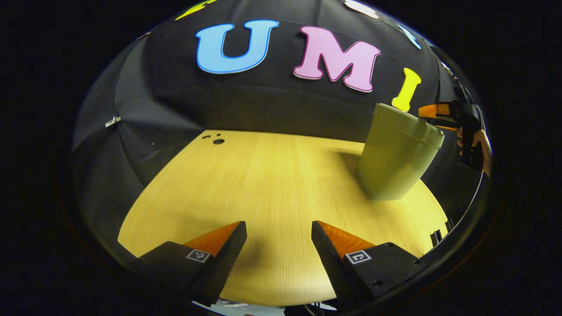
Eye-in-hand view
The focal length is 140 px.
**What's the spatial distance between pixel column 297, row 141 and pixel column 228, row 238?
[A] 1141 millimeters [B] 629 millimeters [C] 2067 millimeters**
B

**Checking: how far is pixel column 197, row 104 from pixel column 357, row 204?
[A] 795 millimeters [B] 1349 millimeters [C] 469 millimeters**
A

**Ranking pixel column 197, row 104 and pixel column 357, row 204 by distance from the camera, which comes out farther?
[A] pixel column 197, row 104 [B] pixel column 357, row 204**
A

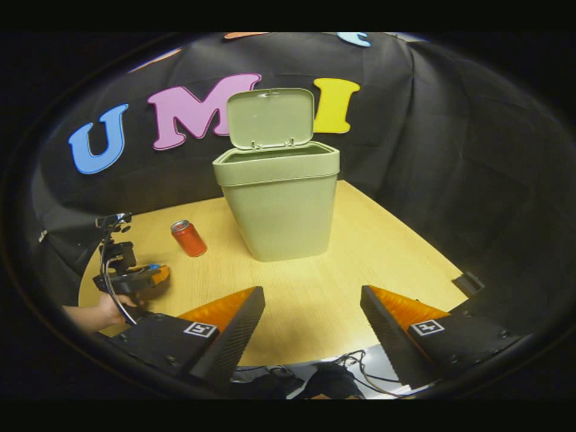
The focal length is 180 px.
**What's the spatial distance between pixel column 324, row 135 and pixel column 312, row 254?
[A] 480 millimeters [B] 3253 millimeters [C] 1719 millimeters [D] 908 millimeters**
A

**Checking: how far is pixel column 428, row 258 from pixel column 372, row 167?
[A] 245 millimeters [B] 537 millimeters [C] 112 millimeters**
B

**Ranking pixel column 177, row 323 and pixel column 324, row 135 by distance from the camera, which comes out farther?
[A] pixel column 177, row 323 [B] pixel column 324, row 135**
B

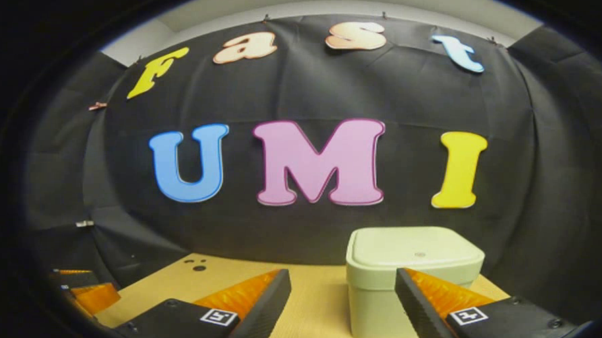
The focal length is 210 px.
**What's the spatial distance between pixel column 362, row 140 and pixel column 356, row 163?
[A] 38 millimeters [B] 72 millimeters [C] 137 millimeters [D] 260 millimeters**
B

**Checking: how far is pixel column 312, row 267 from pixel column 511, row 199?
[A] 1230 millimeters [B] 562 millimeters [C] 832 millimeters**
C

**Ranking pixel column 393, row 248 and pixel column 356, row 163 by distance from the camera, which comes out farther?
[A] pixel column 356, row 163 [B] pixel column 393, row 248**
A

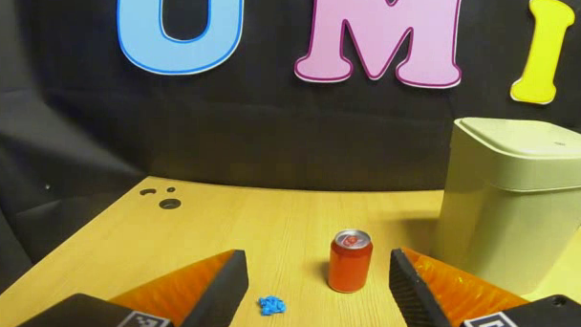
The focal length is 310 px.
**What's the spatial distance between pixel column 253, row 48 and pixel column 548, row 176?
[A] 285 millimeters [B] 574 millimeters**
B

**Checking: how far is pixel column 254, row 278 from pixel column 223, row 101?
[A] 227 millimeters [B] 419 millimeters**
B

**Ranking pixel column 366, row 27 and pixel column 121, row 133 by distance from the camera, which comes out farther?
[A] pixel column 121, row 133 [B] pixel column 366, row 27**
A

